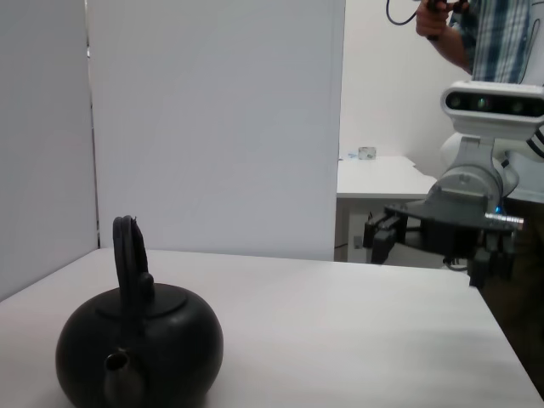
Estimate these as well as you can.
<question>What margin of depth does the spot at pixel 385,42 have over the spot at pixel 36,226?
[a] 89 cm [b] 172 cm</question>
<answer>b</answer>
<question>Please identify which of the spot at pixel 483,391 and the spot at pixel 365,84 is nearest the camera.
[a] the spot at pixel 483,391 [b] the spot at pixel 365,84</question>
<answer>a</answer>
<question>For this photo, is the spot at pixel 200,381 or the spot at pixel 433,148 closer to the camera?
[a] the spot at pixel 433,148 [b] the spot at pixel 200,381</question>
<answer>b</answer>
<question>How far off is the spot at pixel 184,362 from whoever took this picture?
[a] 39 cm [b] 76 cm [c] 20 cm</question>
<answer>a</answer>
